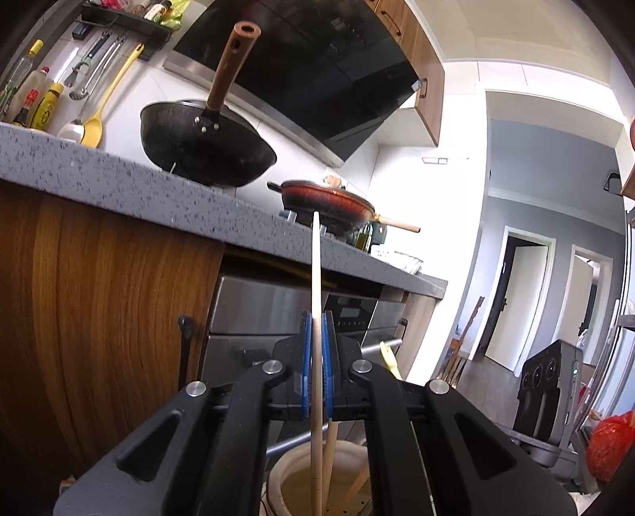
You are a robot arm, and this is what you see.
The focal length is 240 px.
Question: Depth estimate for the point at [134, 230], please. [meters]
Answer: Roughly 0.181 meters.

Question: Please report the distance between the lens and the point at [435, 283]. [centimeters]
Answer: Close to 101.4 centimeters.

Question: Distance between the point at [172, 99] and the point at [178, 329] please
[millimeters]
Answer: Approximately 739 millimeters.

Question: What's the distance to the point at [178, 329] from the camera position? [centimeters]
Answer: Approximately 23.3 centimeters.

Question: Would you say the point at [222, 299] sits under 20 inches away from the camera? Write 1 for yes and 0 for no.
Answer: 1

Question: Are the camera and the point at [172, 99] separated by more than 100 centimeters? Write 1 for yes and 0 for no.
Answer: 0

